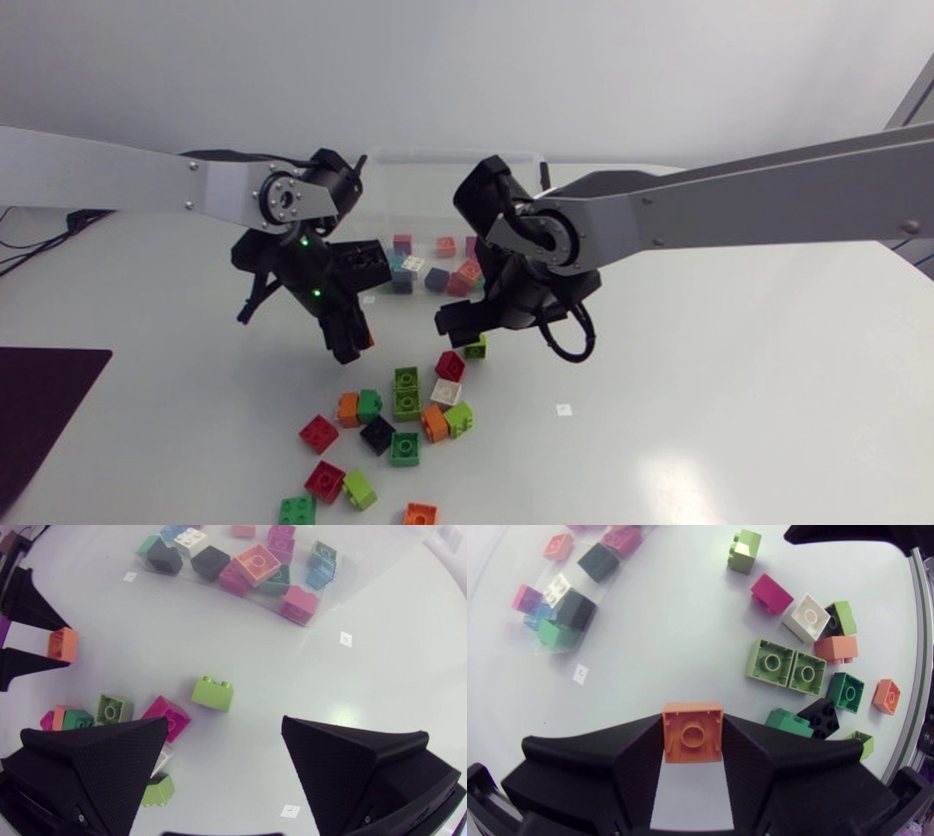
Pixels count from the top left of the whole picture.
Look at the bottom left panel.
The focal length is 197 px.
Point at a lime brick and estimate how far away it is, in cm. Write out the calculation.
Position in the image: (214, 693)
Edge pixels: (193, 688), (232, 698)
Span in the image = √((232 − 193)² + (698 − 688)²) = 40 px
True span ≈ 3.2 cm
Depth = focal length × true span ÷ span in the image = 197 × 3.2 ÷ 40 = 15.8 cm
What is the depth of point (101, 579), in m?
0.226
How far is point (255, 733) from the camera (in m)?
0.176
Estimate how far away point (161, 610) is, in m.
0.207
